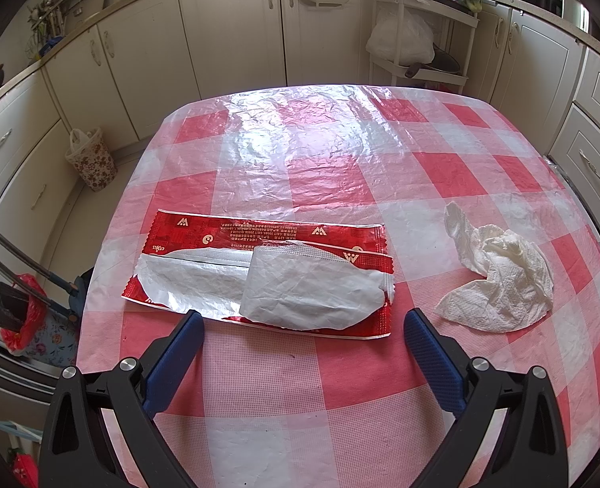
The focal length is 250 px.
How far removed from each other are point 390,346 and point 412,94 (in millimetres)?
312

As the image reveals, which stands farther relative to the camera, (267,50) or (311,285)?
(267,50)

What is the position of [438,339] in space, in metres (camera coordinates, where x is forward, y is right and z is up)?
(0.079, 0.054, -0.037)

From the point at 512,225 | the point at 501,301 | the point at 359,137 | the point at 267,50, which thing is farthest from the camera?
the point at 267,50

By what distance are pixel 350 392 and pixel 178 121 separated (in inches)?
11.88

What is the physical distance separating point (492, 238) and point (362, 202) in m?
0.095

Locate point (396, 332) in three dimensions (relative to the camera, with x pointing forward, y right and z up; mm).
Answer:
(108, 47, -44)

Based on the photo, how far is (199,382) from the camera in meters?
0.096

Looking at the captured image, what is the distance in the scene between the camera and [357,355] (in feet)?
0.338

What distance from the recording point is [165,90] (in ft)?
2.533

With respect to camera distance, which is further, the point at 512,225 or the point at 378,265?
the point at 512,225

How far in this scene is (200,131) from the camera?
21.8 cm

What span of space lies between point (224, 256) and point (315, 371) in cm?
7.8

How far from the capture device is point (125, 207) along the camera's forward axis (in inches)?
6.40

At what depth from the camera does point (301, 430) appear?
0.084 meters

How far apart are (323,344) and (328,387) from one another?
21mm

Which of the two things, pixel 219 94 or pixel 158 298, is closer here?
pixel 158 298

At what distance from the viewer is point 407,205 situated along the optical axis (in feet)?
0.503

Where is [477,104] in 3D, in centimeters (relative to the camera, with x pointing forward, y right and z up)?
(25.8, 27.5, 21.5)

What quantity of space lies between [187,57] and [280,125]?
0.883 m

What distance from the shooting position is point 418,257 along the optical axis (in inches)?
5.15

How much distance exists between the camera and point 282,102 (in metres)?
0.243

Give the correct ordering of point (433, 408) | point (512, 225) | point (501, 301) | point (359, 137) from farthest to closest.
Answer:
point (359, 137)
point (512, 225)
point (501, 301)
point (433, 408)
